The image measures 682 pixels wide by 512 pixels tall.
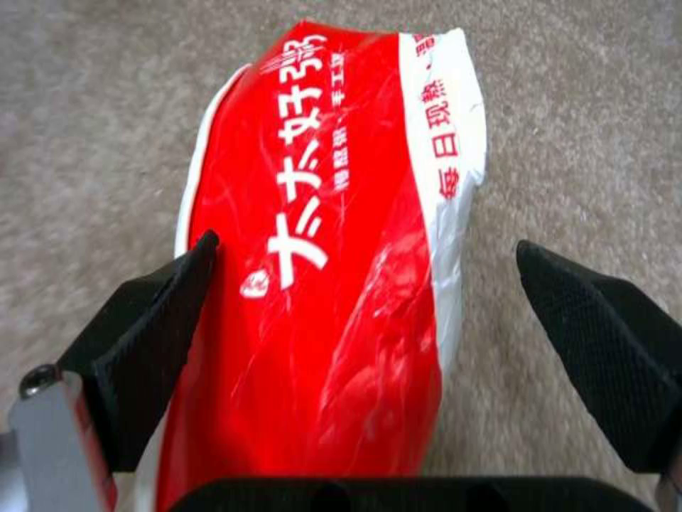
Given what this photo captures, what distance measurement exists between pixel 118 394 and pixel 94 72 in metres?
0.210

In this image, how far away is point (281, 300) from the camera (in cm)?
10.9

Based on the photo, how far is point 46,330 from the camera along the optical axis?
0.163 metres

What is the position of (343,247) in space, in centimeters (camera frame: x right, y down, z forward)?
(0.1, -0.2, 10.8)

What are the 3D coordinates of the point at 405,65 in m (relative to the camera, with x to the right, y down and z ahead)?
(0.023, -0.052, 0.124)

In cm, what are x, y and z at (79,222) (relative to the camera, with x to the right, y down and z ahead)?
(-14.0, -1.3, 18.2)

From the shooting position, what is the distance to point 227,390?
4.28 inches

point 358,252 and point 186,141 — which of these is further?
point 186,141

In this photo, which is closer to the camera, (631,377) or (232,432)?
(631,377)

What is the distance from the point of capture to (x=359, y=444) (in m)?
0.093

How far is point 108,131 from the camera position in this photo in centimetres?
20.3

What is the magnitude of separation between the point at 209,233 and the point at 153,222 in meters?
0.093

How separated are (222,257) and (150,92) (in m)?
0.149

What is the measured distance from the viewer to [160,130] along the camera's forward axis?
0.210m

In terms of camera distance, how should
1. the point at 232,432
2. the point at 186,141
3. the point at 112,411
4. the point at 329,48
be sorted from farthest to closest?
the point at 186,141
the point at 329,48
the point at 232,432
the point at 112,411

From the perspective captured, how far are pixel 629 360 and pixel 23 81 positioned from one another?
0.990 feet

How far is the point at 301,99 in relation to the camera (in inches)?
5.09

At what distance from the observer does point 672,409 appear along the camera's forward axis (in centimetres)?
6.8

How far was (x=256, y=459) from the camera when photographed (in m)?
0.101

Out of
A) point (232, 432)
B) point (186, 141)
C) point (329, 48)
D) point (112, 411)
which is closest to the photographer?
point (112, 411)

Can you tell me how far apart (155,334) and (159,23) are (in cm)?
22.1

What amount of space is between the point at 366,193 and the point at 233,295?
51 mm
